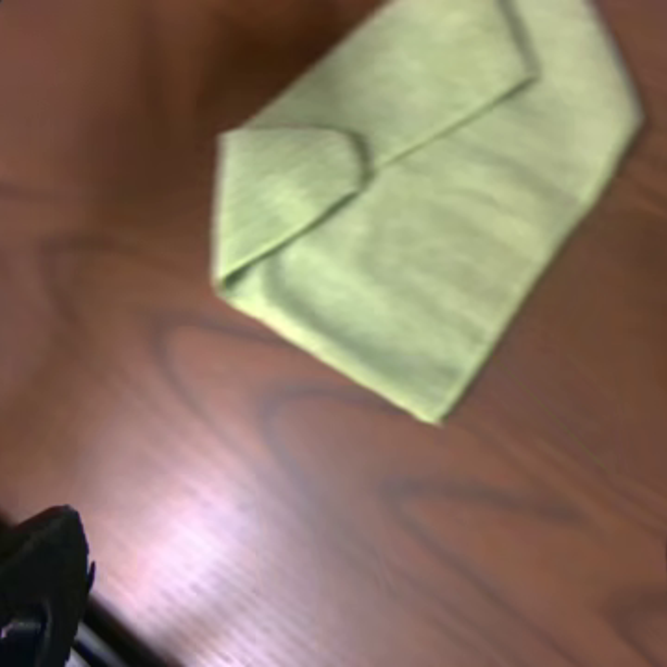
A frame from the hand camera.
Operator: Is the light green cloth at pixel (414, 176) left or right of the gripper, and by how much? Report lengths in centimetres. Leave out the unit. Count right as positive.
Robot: 2.8
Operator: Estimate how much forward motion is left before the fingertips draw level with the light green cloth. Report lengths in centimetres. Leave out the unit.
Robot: 33.2
